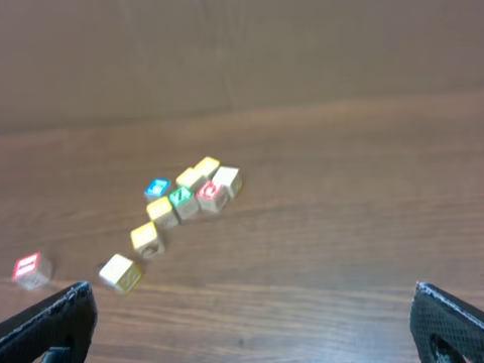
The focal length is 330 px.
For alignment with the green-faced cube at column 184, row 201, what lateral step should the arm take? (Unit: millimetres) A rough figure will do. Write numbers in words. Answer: left: ninety-three millimetres
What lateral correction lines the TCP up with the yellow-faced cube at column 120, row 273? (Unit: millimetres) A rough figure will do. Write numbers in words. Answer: left: one hundred fifty-two millimetres
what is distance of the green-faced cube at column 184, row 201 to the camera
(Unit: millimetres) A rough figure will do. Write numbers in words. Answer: four hundred forty millimetres
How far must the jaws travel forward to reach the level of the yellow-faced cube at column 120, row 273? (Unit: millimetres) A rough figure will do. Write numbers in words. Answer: two hundred twenty-three millimetres
